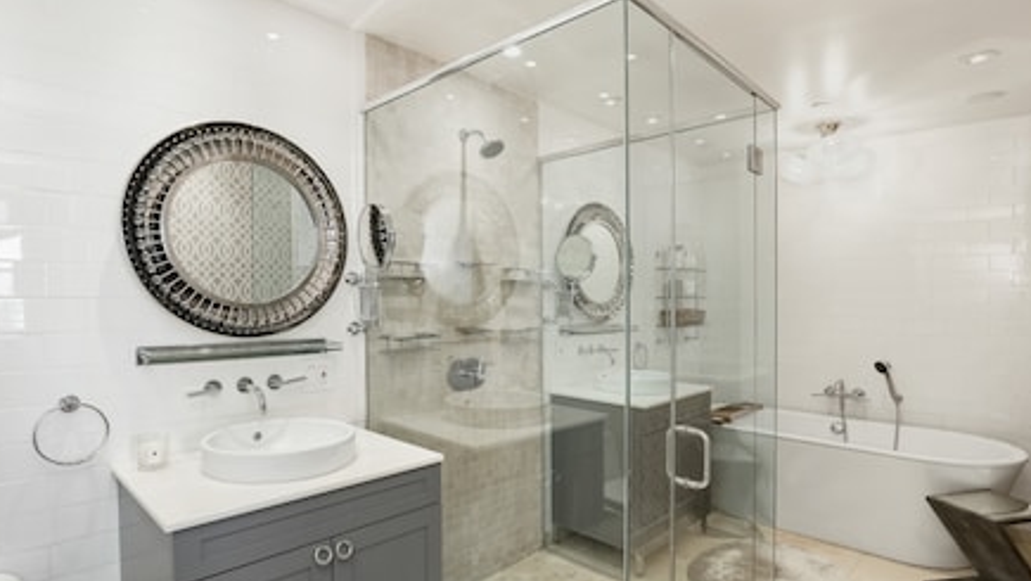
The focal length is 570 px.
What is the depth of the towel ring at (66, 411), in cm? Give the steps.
Edges: (30, 430), (110, 430)
True size ≈ 24.6 cm
Apparent size = 110 − 30 = 80 px
Depth = focal length × true size / apparent size = 570 × 24.6 / 80 = 175.3 cm
